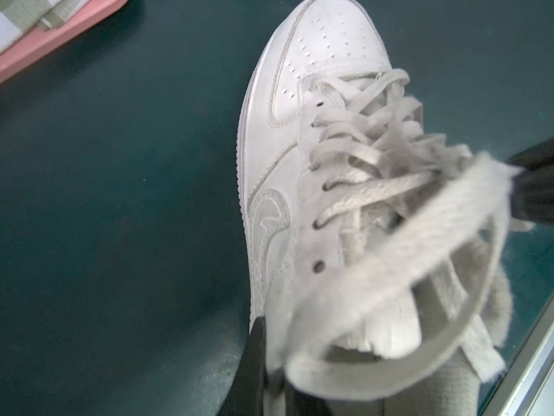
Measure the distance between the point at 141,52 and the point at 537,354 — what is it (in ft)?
1.261

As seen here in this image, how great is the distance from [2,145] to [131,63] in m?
0.089

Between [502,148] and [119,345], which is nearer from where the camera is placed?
[119,345]

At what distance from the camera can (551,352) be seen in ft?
0.658

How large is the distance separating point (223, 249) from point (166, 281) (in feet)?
0.126

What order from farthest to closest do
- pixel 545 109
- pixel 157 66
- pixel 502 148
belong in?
1. pixel 545 109
2. pixel 502 148
3. pixel 157 66

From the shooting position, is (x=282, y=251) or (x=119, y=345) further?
(x=119, y=345)

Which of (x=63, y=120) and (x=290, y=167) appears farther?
(x=63, y=120)

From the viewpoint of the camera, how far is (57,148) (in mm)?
143

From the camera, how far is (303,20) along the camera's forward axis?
0.138 m

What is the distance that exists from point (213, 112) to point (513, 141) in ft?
0.925

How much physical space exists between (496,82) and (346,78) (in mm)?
215

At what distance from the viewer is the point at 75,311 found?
0.441 ft

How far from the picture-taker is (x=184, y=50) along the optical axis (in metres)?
0.168

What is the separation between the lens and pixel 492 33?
24.1 centimetres

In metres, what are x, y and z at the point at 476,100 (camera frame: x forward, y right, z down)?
(0.222, 0.192, -0.097)

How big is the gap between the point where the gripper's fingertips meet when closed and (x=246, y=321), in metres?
0.063

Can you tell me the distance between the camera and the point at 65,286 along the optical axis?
0.135 metres

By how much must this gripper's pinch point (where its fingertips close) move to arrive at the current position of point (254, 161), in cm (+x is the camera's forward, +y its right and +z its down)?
(3.1, -1.2, -7.3)

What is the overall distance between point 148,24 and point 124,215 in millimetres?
131

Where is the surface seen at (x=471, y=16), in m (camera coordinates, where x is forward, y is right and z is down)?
(0.238, 0.202, -0.186)

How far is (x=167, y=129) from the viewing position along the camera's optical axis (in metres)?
0.158

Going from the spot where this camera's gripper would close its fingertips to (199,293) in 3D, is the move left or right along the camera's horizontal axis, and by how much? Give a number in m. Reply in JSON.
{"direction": "left", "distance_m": 0.049}

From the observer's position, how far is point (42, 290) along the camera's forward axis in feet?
0.435

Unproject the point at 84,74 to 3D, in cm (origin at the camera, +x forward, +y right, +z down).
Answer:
(15.2, -12.9, -8.3)

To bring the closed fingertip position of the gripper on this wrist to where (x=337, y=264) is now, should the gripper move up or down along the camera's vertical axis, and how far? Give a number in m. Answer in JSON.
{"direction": "up", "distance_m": 0.033}

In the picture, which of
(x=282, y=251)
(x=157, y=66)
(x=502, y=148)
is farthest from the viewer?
(x=502, y=148)
